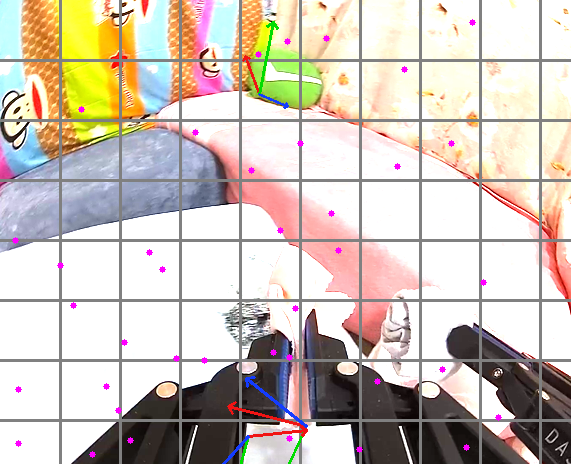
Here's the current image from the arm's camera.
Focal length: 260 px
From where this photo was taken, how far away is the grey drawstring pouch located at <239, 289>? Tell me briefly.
35.8cm from the camera.
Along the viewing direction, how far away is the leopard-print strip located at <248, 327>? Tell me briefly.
The leopard-print strip located at <248, 327> sits about 29.2cm away.
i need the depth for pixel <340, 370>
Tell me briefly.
I'd say 7.1cm.
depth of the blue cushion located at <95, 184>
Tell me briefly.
About 53.0cm.
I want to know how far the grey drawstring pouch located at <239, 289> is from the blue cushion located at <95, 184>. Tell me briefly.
49.9cm
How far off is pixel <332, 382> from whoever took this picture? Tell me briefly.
7.0cm, roughly.
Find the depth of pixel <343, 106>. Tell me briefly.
Pixel <343, 106> sits about 108.7cm away.
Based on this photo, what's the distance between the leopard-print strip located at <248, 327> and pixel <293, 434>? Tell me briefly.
approx 13.5cm
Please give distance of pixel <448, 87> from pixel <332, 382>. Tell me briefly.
103.7cm or so.
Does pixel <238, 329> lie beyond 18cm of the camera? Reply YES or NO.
YES
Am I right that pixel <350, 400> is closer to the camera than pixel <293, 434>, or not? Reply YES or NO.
YES
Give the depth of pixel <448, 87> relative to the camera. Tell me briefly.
About 71.3cm.
